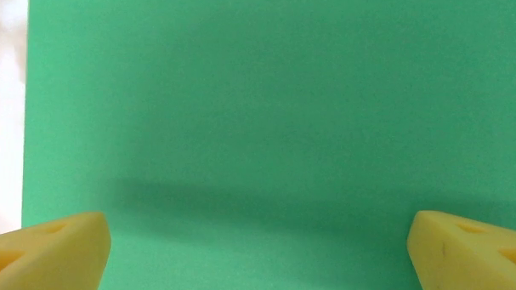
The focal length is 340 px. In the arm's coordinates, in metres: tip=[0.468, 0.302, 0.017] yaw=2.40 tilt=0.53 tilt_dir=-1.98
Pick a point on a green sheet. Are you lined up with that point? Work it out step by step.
Green sheet: pixel (271, 76)
Spot straight below the gripper: (265, 220)
Gap right in the picture ≈ 0.002 m
Gap up in the picture ≈ 0.044 m
Picture right, in the arm's axes = (cos(yaw), sin(yaw)) = (cos(2.40), sin(2.40)) = (-0.737, 0.675)
Picture up, in the arm's axes = (-sin(yaw), cos(yaw)) = (-0.675, -0.737)
Move = gap right * picture right + gap up * picture up = 0.002 * (-0.737, 0.675) + 0.044 * (-0.675, -0.737) = (-0.031, -0.031) m
Target = tip + move = (0.468, 0.302) + (-0.031, -0.031) = (0.437, 0.271) m
Distance to move = sqrt((-0.031)^2 + (-0.031)^2) = 0.044 m
Lined up (within 0.02 m)? 0.044 >= 0.02, so no
